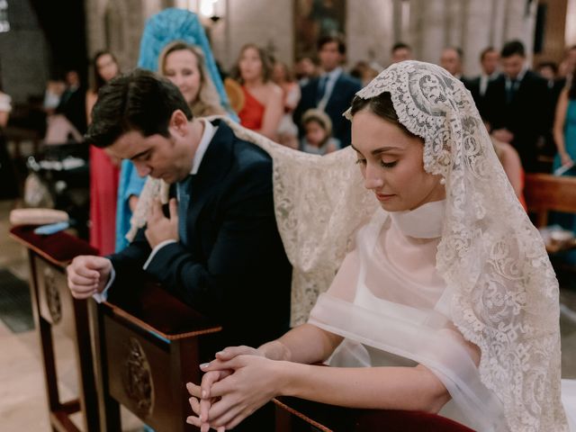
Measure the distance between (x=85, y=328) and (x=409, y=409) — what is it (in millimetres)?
1652

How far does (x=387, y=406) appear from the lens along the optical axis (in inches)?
50.9

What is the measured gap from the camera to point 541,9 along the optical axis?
1183 cm

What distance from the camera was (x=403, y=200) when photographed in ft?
4.78

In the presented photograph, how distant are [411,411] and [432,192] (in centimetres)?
54

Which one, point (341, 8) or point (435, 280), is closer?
point (435, 280)

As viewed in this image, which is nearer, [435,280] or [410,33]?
[435,280]

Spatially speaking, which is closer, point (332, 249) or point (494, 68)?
point (332, 249)

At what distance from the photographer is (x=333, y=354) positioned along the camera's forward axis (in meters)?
1.78

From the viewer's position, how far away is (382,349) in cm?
155

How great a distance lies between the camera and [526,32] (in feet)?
34.0

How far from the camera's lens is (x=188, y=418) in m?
1.27

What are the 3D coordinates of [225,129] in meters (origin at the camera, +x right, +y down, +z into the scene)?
(-0.23, -0.32, 2.21)

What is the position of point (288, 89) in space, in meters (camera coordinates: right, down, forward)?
(0.01, -1.72, 8.13)

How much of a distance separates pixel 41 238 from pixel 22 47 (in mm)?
12227

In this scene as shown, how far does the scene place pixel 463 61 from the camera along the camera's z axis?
984 cm

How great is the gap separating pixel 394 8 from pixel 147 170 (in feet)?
42.5

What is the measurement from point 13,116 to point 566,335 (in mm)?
11014

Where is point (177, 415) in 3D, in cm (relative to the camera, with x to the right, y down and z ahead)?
(-34, 61, 183)

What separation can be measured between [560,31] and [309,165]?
44.4 ft

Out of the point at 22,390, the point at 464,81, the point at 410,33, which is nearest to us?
the point at 22,390

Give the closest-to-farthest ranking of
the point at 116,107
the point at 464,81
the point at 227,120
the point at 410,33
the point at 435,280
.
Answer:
1. the point at 435,280
2. the point at 116,107
3. the point at 227,120
4. the point at 464,81
5. the point at 410,33

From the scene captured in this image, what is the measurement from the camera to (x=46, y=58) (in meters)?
13.5
